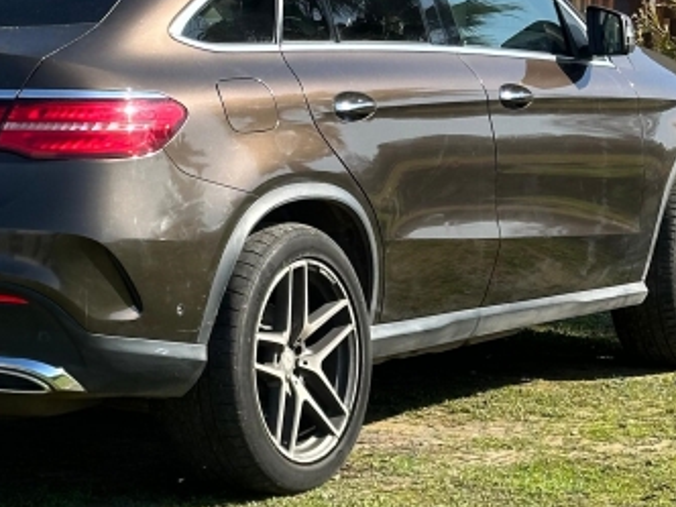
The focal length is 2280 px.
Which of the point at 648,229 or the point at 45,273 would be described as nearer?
the point at 45,273

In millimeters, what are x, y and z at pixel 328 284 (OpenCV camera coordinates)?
(-26, 86, 6442)

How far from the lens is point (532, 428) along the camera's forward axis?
7315 millimetres

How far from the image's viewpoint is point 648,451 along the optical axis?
6.91 metres

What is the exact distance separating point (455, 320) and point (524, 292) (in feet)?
1.36

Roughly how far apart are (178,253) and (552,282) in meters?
2.05

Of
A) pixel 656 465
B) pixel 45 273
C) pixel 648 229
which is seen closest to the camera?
pixel 45 273

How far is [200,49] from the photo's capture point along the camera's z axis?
613 centimetres

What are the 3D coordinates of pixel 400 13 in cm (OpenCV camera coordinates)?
(19, -75, 708)

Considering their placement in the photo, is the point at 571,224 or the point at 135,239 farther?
the point at 571,224

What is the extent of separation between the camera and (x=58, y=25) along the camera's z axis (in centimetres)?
601

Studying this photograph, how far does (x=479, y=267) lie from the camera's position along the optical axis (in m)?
7.17

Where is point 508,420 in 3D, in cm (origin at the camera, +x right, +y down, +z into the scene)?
(55, 54, 748)

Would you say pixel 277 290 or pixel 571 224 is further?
pixel 571 224

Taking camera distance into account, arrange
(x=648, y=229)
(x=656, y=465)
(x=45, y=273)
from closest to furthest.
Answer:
(x=45, y=273)
(x=656, y=465)
(x=648, y=229)

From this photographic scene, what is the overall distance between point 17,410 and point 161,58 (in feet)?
3.29

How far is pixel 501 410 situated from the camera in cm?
767

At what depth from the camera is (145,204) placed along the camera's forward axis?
577 centimetres

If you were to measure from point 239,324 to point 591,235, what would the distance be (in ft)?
6.70

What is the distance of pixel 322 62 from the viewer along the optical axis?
6529mm

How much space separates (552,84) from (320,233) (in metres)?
1.50

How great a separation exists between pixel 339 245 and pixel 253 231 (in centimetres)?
45

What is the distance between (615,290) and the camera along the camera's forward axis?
7963mm
